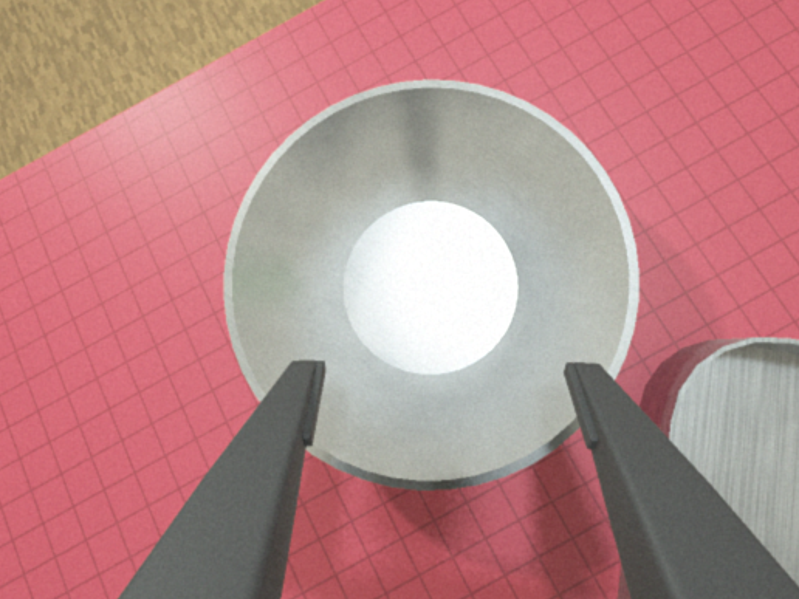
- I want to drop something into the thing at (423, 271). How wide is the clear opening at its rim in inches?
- 5.6 in
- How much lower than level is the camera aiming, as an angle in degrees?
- 81°
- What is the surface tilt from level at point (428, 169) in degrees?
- 47°
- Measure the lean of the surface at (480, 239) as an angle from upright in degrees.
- 90°
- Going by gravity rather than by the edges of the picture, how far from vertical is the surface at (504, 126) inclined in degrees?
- 41°
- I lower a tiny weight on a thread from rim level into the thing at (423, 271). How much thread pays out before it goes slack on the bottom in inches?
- 1.5 in
